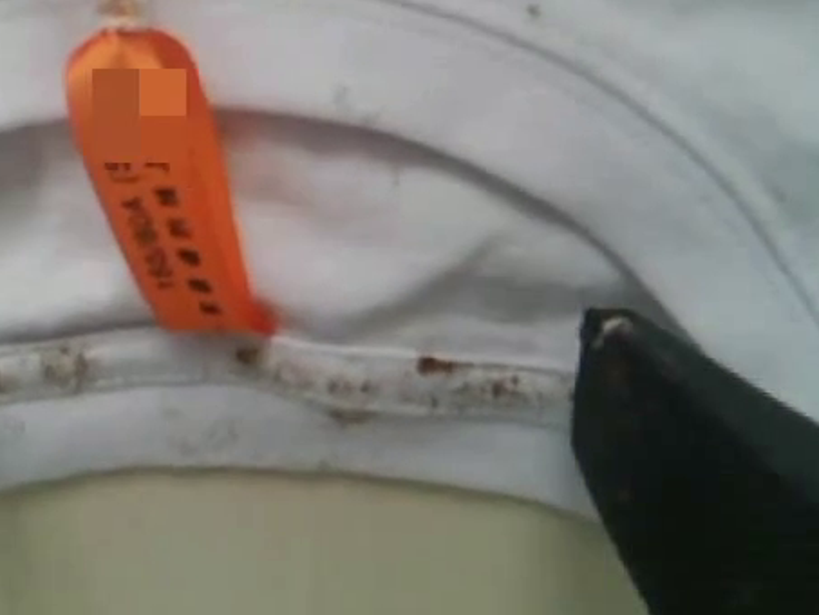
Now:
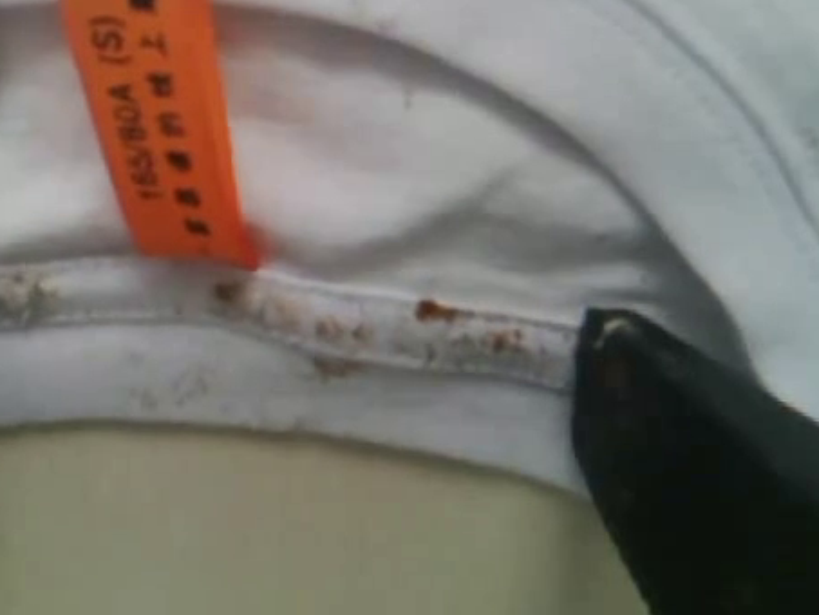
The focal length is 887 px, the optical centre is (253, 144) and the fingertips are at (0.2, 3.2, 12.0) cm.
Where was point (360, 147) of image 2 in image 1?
[356, 225]
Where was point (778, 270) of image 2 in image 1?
[752, 313]
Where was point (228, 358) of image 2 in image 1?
[253, 411]
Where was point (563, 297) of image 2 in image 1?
[552, 346]
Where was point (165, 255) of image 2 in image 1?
[187, 330]
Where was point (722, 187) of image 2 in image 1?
[696, 241]
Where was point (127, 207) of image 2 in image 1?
[148, 294]
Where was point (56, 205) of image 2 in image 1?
[93, 287]
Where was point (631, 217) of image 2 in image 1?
[610, 272]
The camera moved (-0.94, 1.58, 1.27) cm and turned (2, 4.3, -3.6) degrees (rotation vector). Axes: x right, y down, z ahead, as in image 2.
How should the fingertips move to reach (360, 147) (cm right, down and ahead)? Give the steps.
Match in image 1: (356, 225)
Lens distortion: small
Corrected for the turn = (356, 225) rotated by (-2, -4.3, 3.6) degrees = (283, 260)
Shift in y = 260 - 147 = 113 px
Pixels from centre = 260 - 144 = 116 px
Depth = (focal length * move down - pixels from centre * move ahead) / shift = (887 * 1.58 - 116 * 1.27) / 113 = (1401.46 - 147.32) / 113 = 1254.14 / 113 = 11.1 cm
Right of the camera = (x - centre x) * depth / focal length = (360 - 253) * 11.1 / 887 = 1.3 cm
Down from the camera = (y - centre y) * depth / focal length = (147 - 144) * 11.1 / 887 = 0.0 cm
Offset = (right, down, depth) - fingertips = (1.3, 0.0, 11.1) - (0.2, 3.2, 12.0) = (1.1, -3.2, -0.9) cm
Between the fingers? no
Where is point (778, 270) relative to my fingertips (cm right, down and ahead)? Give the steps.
Match in image 1: (752, 313)
Lens distortion: small
Corrected for the turn = (752, 313) rotated by (-2, -4.3, 3.6) degrees = (659, 366)
Shift in x = 659 - 778 = -119 px
Pixels from centre = 659 - 253 = 406 px
Depth = (focal length * move right - pixels from centre * move ahead) / shift = (887 * (-0.94) - 406 * 1.27) / (-119) = (-833.78 - 515.62) / (-119) = -1349.4 / (-119) = 11.3 cm
Right of the camera = (x - centre x) * depth / focal length = (778 - 253) * 11.3 / 887 = 6.7 cm
Down from the camera = (y - centre y) * depth / focal length = (270 - 144) * 11.3 / 887 = 1.6 cm
Offset = (right, down, depth) - fingertips = (6.7, 1.6, 11.3) - (0.2, 3.2, 12.0) = (6.5, -1.6, -0.7) cm
Between the fingers? no
